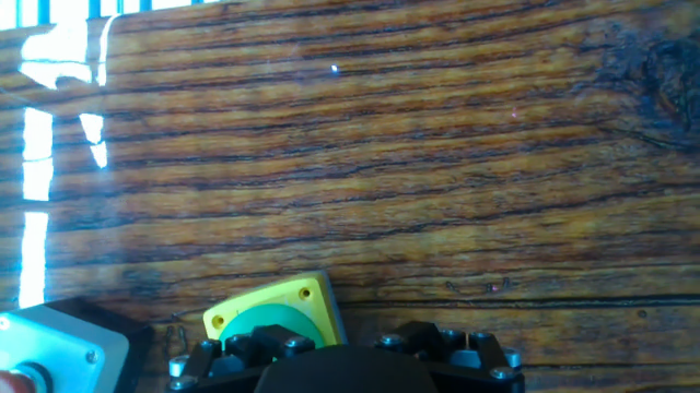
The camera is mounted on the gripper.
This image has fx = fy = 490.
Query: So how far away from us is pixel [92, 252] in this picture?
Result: About 0.362 metres.
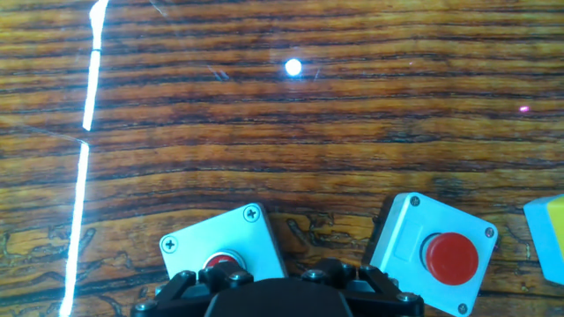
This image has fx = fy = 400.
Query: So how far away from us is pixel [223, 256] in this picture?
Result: About 0.265 metres.
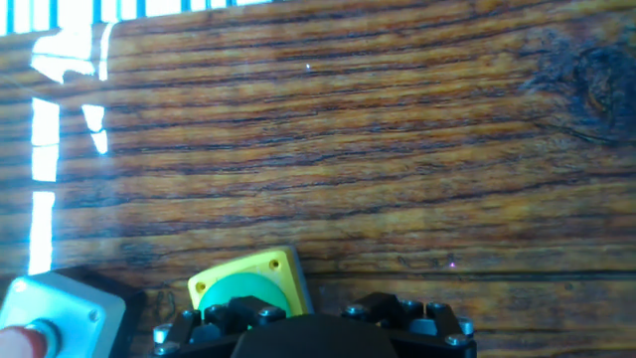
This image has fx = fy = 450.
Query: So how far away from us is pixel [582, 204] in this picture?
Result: About 0.358 metres.
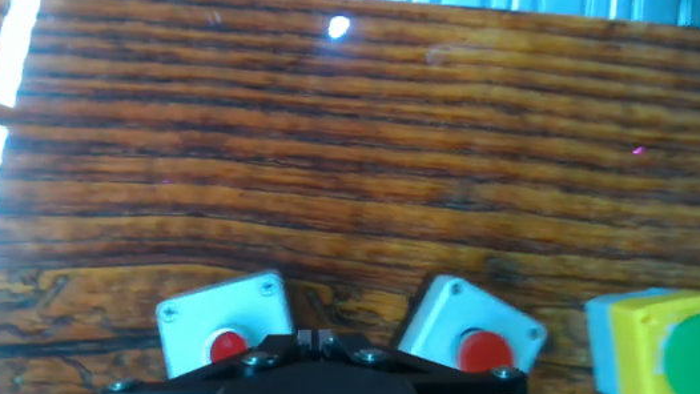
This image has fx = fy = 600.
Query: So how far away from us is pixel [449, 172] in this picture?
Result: About 0.468 metres.
